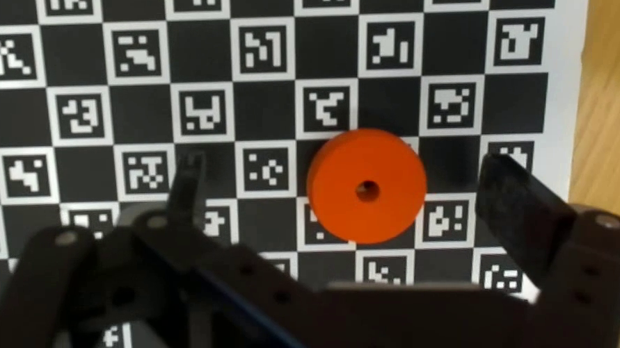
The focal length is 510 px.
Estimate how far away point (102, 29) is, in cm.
16.0
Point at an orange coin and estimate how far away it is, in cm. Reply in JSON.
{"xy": [349, 183], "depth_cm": 15.8}
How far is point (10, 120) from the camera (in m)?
0.166
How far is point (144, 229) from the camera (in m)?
0.112
